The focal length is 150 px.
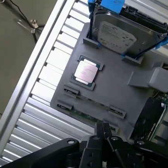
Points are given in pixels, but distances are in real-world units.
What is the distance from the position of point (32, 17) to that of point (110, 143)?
4.254ft

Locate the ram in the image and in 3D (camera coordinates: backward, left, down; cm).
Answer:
(85,114), at (-33.4, -0.3, 6.8)

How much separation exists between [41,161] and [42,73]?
0.929 feet

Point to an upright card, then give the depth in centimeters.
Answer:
(153, 116), 27.0 centimeters

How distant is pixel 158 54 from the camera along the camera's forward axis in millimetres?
336

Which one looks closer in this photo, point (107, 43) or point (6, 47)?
point (107, 43)

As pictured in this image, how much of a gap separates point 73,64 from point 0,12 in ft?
3.918

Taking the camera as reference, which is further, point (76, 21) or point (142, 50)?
point (76, 21)

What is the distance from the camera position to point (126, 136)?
1.043ft

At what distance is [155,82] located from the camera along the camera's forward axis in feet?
0.655

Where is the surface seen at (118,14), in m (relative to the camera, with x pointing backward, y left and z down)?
(-0.183, -0.043, -0.086)

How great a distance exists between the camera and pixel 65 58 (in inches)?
13.71

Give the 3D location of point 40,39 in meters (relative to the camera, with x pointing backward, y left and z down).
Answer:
(-0.347, 0.099, -0.101)

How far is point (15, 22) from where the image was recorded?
1.200 m

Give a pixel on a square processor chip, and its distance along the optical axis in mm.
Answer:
[86, 72], 326 mm

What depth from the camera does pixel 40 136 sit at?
35.4 centimetres

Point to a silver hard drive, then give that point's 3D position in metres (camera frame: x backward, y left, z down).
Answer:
(120,33), at (-0.229, -0.057, -0.077)

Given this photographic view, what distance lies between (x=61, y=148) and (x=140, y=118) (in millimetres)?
251

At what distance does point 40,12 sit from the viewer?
1183 mm

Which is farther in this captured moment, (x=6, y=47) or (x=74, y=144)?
(x=6, y=47)

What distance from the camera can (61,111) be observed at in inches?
13.74

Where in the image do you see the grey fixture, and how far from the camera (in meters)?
[120, 91], 0.338 meters
